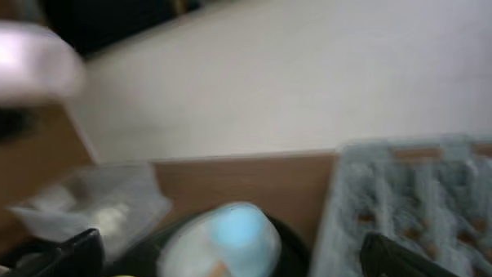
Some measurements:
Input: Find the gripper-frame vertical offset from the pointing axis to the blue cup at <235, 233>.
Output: down 0.173 meters
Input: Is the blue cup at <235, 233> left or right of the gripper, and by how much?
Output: right 0.007 meters
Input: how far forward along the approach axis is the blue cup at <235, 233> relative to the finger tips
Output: 0.193 meters
